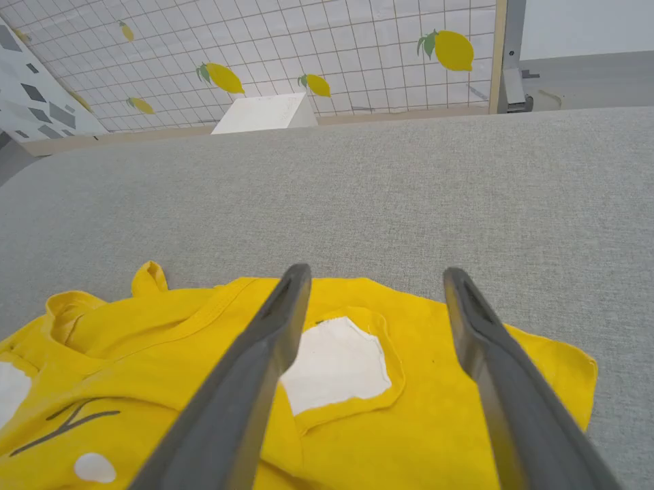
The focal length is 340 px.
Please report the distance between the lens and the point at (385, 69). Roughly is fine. About 30 inches
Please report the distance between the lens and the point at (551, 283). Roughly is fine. About 7 inches
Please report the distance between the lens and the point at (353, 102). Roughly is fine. About 34 inches
